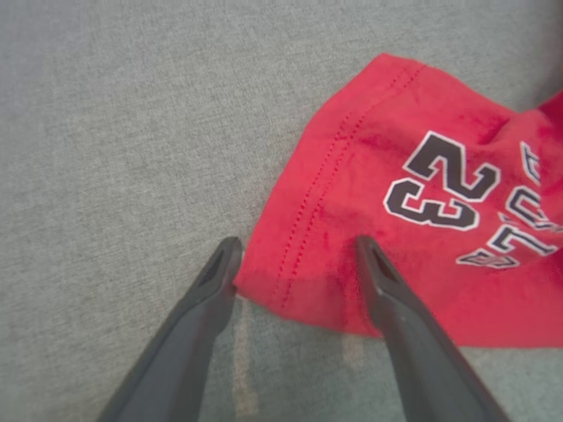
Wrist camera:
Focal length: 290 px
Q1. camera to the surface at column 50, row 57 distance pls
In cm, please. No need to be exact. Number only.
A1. 14

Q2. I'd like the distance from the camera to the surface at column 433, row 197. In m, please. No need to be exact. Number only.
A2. 0.10

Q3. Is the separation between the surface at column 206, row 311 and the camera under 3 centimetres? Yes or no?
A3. No

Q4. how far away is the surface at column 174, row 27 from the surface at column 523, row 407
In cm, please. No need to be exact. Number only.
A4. 22

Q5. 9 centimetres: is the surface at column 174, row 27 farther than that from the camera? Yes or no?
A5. Yes

